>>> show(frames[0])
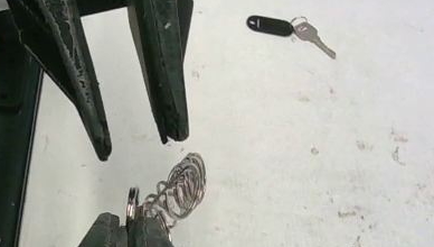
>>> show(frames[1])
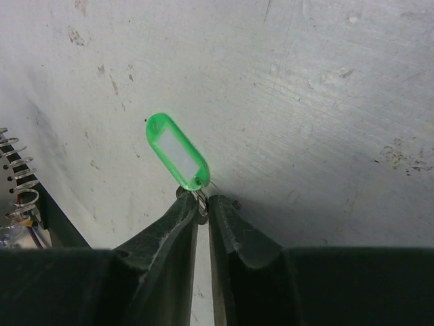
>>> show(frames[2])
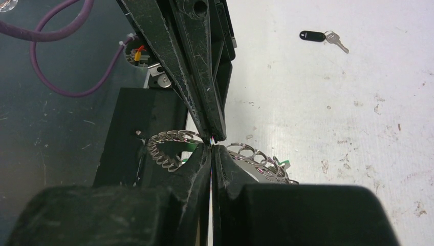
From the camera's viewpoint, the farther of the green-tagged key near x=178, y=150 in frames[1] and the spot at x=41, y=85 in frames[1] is the spot at x=41, y=85 in frames[1].
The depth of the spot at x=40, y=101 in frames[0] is 0.402 m.
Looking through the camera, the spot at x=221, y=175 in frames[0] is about 0.400 m away.
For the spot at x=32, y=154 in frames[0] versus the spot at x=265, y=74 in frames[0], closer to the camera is the spot at x=32, y=154 in frames[0].
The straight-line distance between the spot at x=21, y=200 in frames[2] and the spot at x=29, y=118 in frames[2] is 0.151 m.
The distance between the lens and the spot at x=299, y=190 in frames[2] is 0.034 m.
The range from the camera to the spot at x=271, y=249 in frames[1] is 0.078 m.
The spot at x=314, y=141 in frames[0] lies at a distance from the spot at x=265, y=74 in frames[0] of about 0.082 m.
